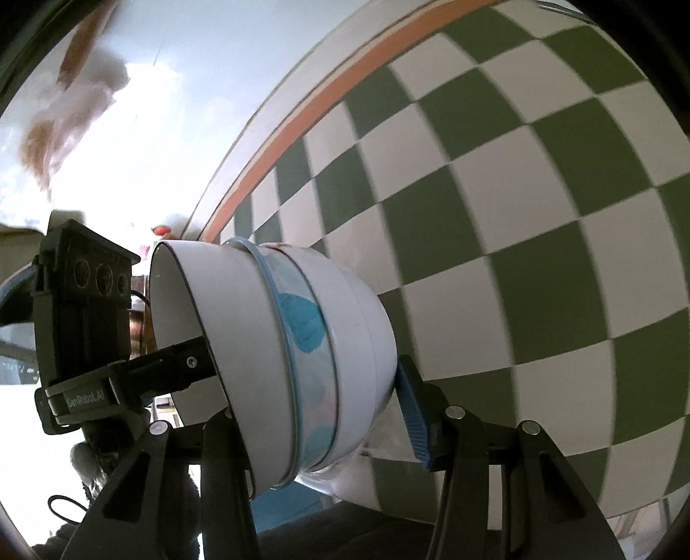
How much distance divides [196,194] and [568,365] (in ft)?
2.002

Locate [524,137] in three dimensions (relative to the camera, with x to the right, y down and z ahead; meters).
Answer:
(0.118, -0.101, 0.128)

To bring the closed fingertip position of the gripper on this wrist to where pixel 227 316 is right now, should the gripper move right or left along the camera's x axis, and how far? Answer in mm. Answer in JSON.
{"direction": "left", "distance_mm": 34}

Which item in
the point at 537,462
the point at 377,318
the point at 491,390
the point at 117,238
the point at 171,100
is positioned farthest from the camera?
the point at 117,238

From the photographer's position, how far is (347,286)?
10.6 cm

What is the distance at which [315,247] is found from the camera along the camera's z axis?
0.272m

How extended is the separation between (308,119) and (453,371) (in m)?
0.322

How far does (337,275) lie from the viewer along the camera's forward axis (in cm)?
10.6

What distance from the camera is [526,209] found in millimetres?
134

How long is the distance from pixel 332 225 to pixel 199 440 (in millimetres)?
221

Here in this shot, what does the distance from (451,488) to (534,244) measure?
0.144 meters

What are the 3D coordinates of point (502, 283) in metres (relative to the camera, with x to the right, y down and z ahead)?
(0.097, -0.004, 0.148)

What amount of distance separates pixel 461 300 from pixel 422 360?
0.052 metres

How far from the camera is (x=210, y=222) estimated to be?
0.536m

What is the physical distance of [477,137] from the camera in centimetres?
15.2

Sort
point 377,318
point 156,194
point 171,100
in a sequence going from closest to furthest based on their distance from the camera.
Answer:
point 377,318 → point 171,100 → point 156,194

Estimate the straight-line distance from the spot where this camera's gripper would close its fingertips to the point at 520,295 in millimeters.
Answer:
110

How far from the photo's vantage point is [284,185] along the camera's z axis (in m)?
0.319

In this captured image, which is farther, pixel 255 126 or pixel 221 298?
pixel 255 126

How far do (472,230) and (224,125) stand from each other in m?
0.374

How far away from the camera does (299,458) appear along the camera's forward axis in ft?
0.247

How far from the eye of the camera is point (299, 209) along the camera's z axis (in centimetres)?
29.3

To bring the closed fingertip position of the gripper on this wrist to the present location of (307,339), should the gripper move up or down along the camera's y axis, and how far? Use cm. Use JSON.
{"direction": "up", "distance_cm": 2.2}

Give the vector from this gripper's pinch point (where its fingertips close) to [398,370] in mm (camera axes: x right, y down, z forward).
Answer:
(22, -2, -17)

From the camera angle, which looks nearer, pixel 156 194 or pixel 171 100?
pixel 171 100

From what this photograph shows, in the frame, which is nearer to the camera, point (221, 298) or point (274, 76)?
point (221, 298)

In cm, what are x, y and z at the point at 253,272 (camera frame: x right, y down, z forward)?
(-3.0, -0.6, 8.3)
